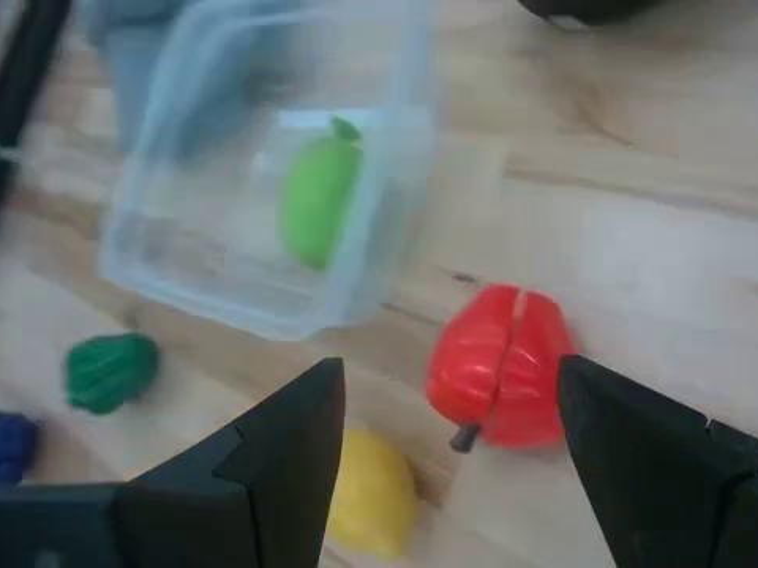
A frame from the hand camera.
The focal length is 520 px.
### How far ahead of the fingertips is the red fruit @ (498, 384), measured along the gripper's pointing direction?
6.0 cm

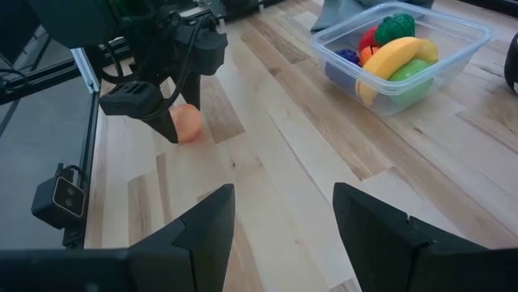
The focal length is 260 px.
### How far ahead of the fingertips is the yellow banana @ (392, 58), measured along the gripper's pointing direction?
24.3 cm

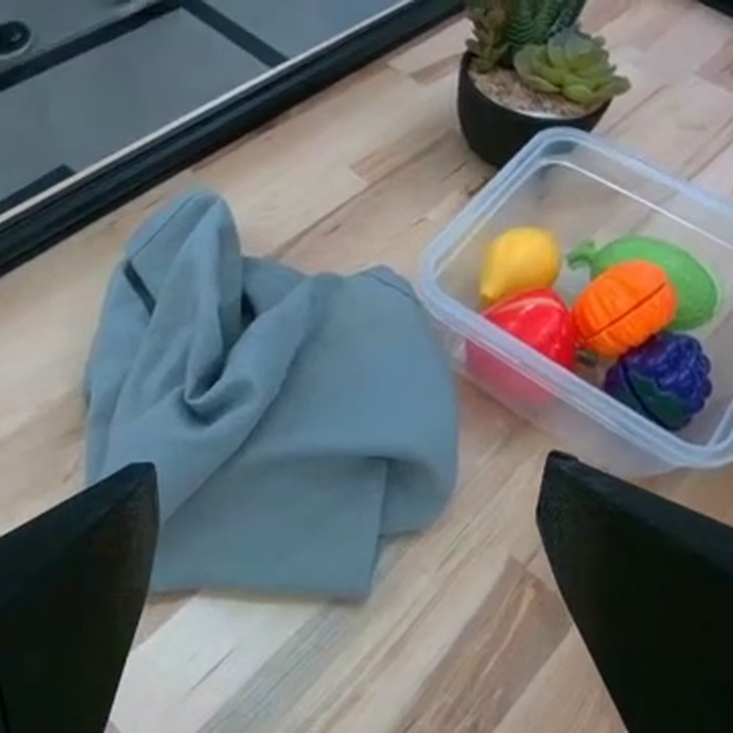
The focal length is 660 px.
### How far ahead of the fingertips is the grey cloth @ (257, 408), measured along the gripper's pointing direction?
16.5 cm

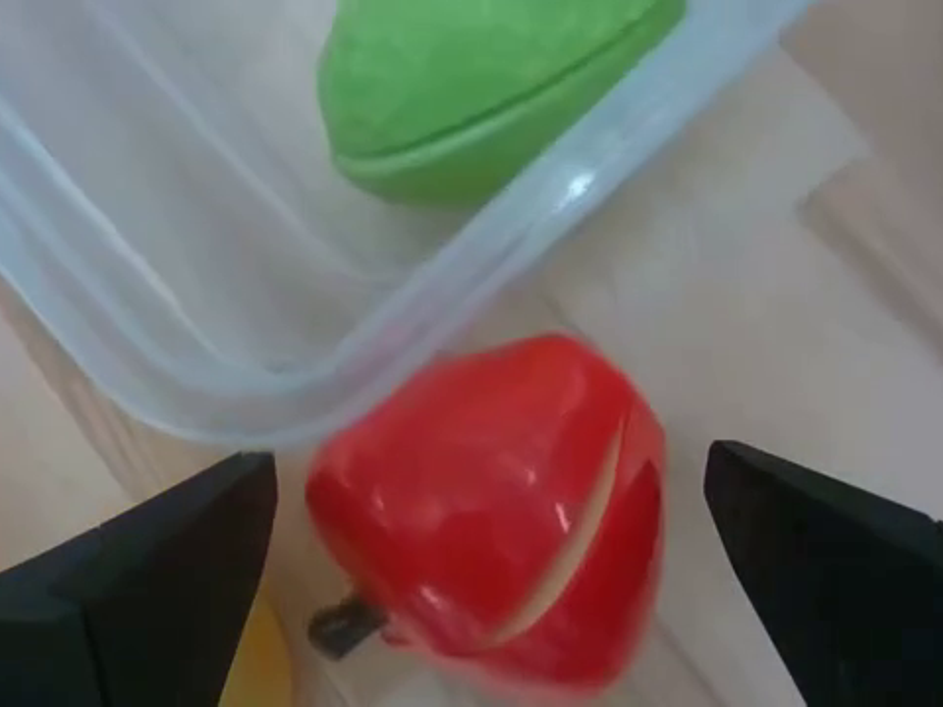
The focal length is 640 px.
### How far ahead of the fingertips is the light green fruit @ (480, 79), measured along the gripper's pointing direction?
0.8 cm

